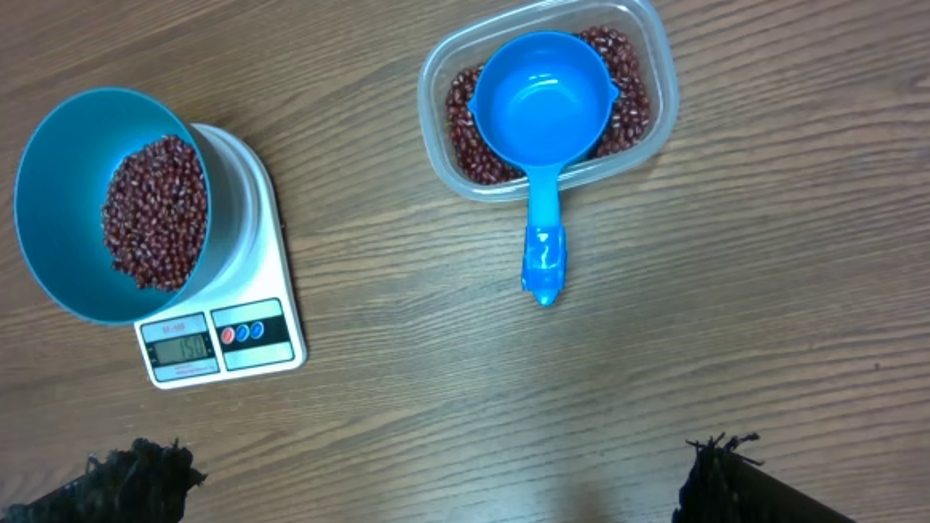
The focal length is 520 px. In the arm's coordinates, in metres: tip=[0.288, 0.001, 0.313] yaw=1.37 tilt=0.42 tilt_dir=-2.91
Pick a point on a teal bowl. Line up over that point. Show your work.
Teal bowl: pixel (111, 120)
Spot straight below the gripper: (516, 310)
Gap right in the picture ≈ -0.305 m
Gap up in the picture ≈ 0.146 m
Picture right, in the arm's axes = (cos(yaw), sin(yaw)) = (cos(1.37), sin(1.37)) = (0.199, 0.980)
Picture up, in the arm's axes = (-sin(yaw), cos(yaw)) = (-0.980, 0.199)
Move = gap right × picture right + gap up × picture up = -0.305 × (0.199, 0.980) + 0.146 × (-0.980, 0.199) = (-0.204, -0.270) m
Goal = tip + move = (0.288, 0.001) + (-0.204, -0.270) = (0.084, -0.269) m
Length of the move = √((-0.204)² + (-0.270)²) = 0.338 m
Lined up to begin with (within 0.02 m)? 0.338 ≥ 0.02, so no
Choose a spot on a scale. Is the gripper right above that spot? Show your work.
Scale: pixel (224, 336)
Spot straight below the gripper: (516, 310)
Gap right in the picture ≈ -0.247 m
Gap up in the picture ≈ -0.026 m
Picture right, in the arm's axes = (cos(yaw), sin(yaw)) = (cos(1.37), sin(1.37)) = (0.199, 0.980)
Picture up, in the arm's axes = (-sin(yaw), cos(yaw)) = (-0.980, 0.199)
Move = gap right × picture right + gap up × picture up = -0.247 × (0.199, 0.980) + (-0.026) × (-0.980, 0.199) = (-0.024, -0.247) m
Goal = tip + move = (0.288, 0.001) + (-0.024, -0.247) = (0.264, -0.246) m
Length of the move = √((-0.024)² + (-0.247)²) = 0.248 m
Lined up (within 0.02 m)? 0.248 ≥ 0.02, so no
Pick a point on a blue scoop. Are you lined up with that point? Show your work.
Blue scoop: pixel (547, 93)
Spot straight below the gripper: (516, 310)
Gap right in the picture ≈ 0.022 m
Gap up in the picture ≈ 0.159 m
Picture right, in the arm's axes = (cos(yaw), sin(yaw)) = (cos(1.37), sin(1.37)) = (0.199, 0.980)
Picture up, in the arm's axes = (-sin(yaw), cos(yaw)) = (-0.980, 0.199)
Move = gap right × picture right + gap up × picture up = 0.022 × (0.199, 0.980) + 0.159 × (-0.980, 0.199) = (-0.151, 0.053) m
Goal = tip + move = (0.288, 0.001) + (-0.151, 0.053) = (0.137, 0.054) m
Length of the move = √((-0.151)² + 0.053²) = 0.160 m
Lined up (within 0.02 m)? 0.160 ≥ 0.02, so no
